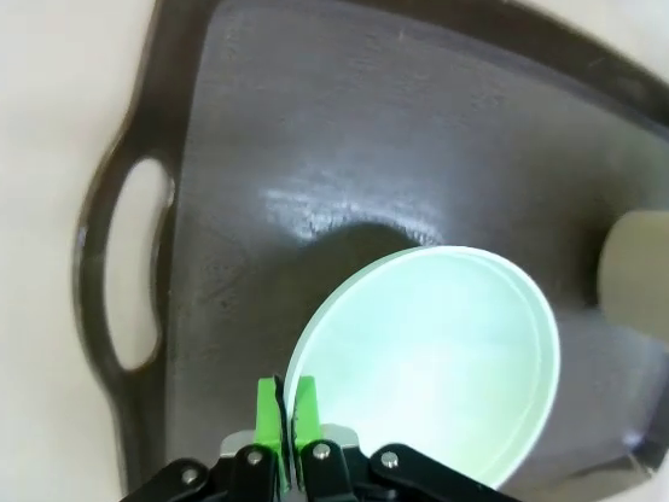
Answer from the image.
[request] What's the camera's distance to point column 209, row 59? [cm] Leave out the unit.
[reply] 16.1
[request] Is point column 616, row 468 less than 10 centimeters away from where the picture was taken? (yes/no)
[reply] no
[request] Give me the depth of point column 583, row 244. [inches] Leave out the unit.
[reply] 8.6
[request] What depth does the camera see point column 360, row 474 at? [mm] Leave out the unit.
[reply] 97
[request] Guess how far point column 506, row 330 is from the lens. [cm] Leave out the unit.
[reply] 17.4
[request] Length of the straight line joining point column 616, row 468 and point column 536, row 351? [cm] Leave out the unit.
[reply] 20.1
